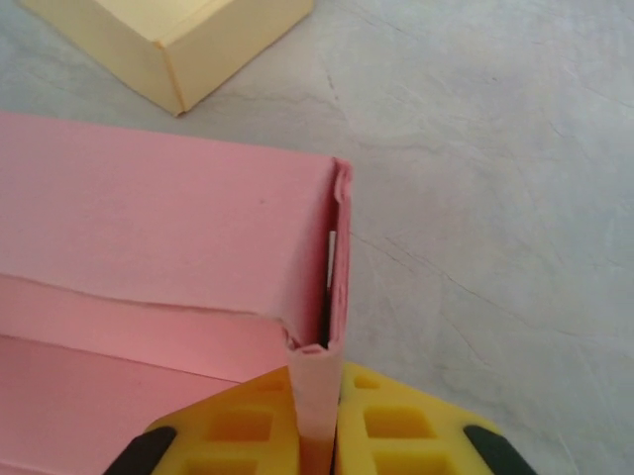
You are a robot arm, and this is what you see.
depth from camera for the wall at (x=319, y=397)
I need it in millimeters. Approximately 60 millimeters.
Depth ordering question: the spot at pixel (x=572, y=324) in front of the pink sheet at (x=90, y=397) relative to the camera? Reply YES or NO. NO
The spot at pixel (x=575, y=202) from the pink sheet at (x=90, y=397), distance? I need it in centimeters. That's roughly 22.8 centimeters.
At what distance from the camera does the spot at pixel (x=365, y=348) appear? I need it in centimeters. That's 16.0 centimeters.
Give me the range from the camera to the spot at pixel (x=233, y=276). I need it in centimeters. Its depth is about 6.7 centimeters.
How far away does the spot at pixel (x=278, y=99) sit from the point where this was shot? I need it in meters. I'd say 0.205 meters.
